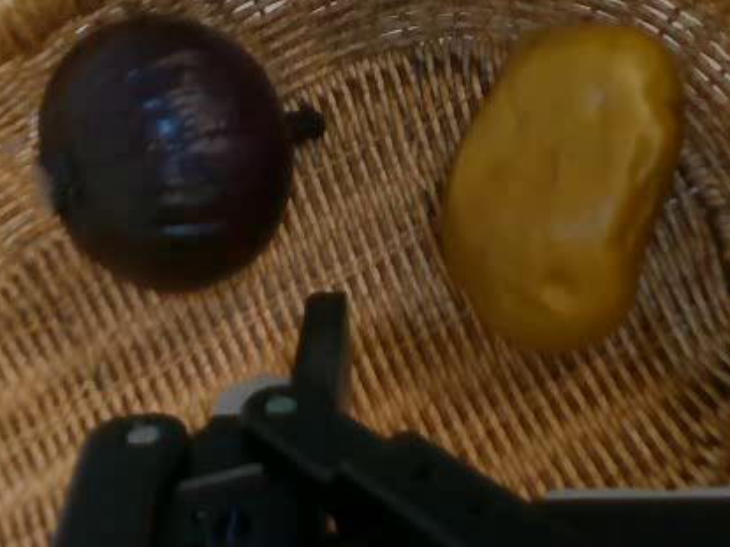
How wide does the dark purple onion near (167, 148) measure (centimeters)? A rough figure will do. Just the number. 8
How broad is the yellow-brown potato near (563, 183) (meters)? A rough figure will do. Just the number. 0.06
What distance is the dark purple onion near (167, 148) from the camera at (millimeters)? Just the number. 285
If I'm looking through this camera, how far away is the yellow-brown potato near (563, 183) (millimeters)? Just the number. 279
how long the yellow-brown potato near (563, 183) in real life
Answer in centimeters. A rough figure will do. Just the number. 9
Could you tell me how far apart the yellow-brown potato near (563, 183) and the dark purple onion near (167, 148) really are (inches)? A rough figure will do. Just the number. 4
